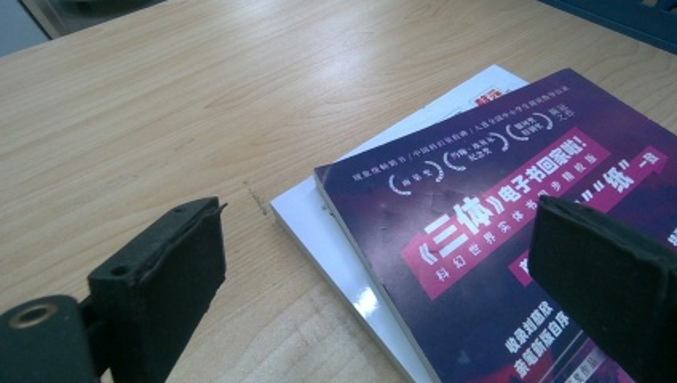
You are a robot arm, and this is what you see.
The distance from the camera to the point at (x=596, y=67) is 263 millimeters.
The distance separating the point at (x=561, y=327) and the point at (x=136, y=321) is roughly 143 millimeters.
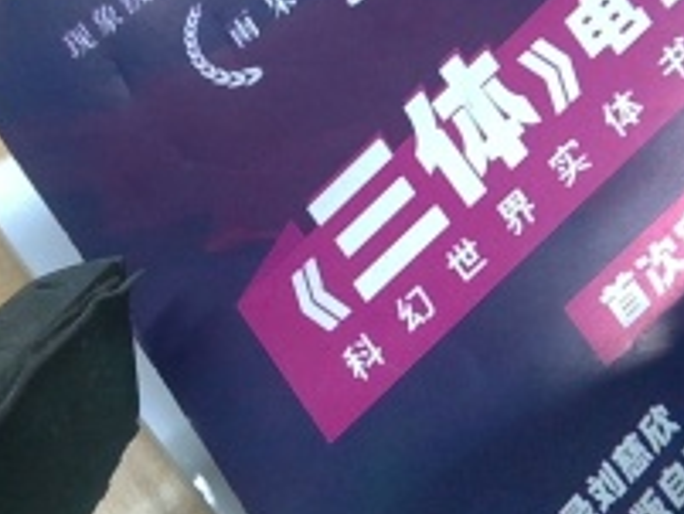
The distance from the camera to the point at (x=318, y=45) is 93 millimeters.
The distance separating the point at (x=318, y=45) and the point at (x=304, y=90) is roughly 6 millimeters.
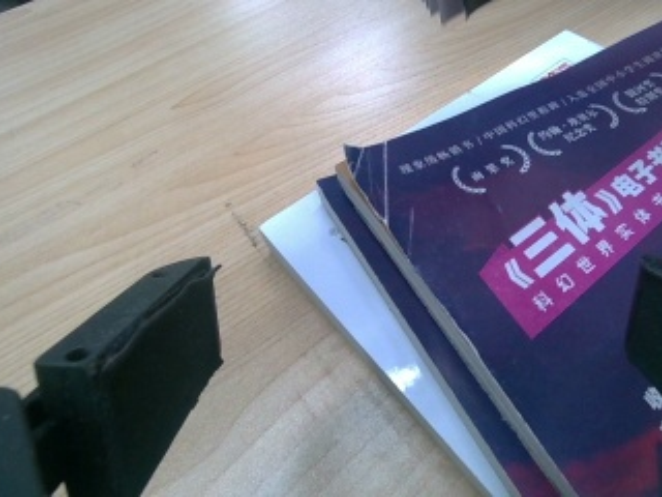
The distance from the camera to the point at (x=11, y=421) is 58 millimeters.
The distance separating the point at (x=596, y=377) and the point at (x=123, y=317) is roughly 109 millimeters.
